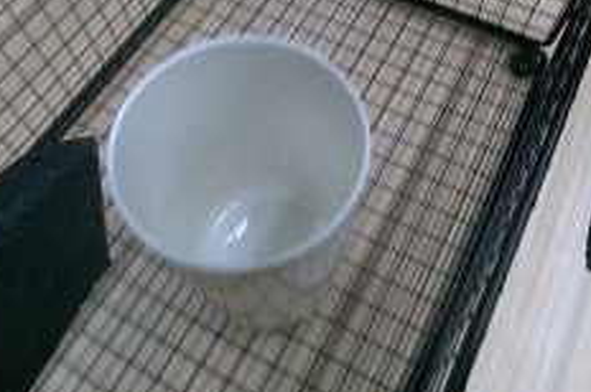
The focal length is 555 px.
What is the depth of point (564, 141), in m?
0.272
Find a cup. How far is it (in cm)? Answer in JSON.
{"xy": [238, 169], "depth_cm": 24.0}
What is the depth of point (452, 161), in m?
0.267
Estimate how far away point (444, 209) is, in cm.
25.5
